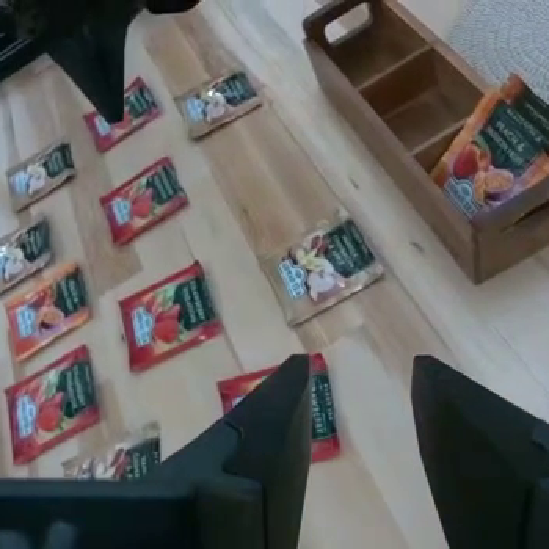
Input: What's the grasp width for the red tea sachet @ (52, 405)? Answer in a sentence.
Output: The true width of the red tea sachet @ (52, 405) is 7.2 centimetres.
